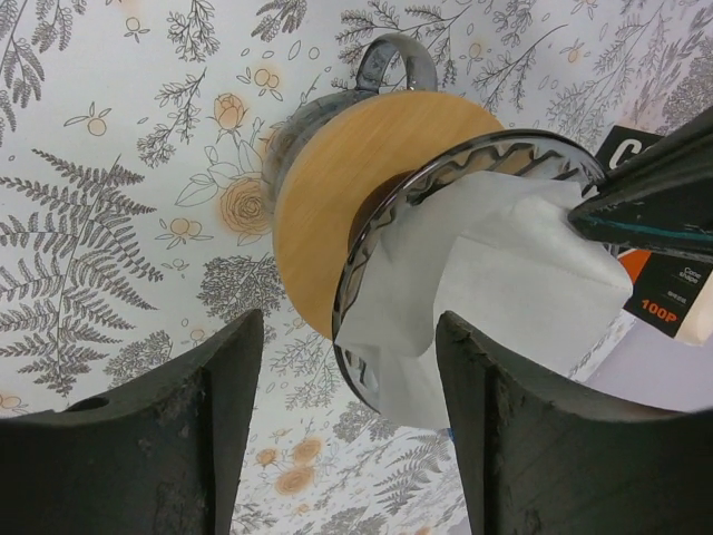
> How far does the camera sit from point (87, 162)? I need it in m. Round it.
0.22 m.
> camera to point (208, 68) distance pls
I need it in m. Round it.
0.22 m.
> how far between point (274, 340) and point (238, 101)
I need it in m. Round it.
0.17 m.
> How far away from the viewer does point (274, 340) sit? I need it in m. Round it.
0.33 m.
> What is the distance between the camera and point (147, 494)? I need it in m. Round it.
0.07 m.
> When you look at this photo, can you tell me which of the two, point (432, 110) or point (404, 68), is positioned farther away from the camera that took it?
Point (404, 68).
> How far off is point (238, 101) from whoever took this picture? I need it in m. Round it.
0.24 m.
